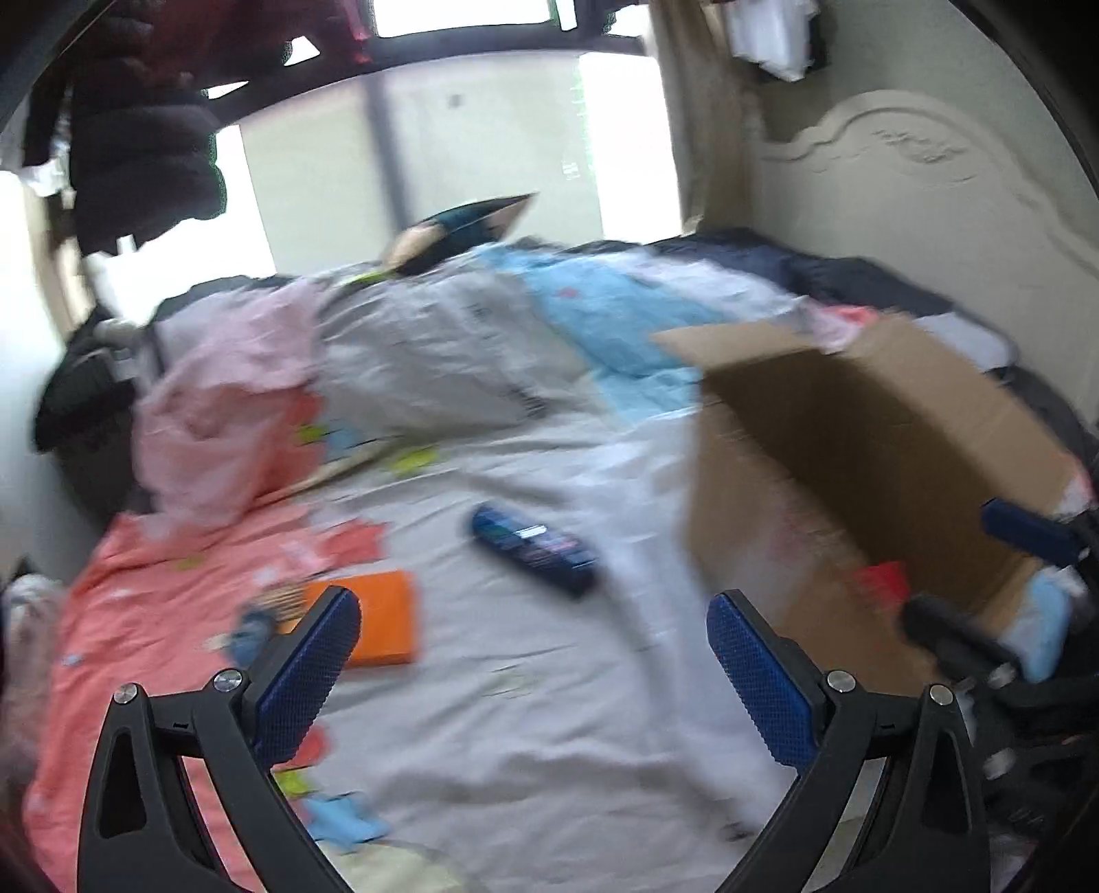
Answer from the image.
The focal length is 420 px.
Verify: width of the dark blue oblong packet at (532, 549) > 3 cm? Yep.
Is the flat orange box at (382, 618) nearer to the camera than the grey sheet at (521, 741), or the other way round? grey sheet
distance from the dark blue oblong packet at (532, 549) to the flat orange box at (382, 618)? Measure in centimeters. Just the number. 13.7
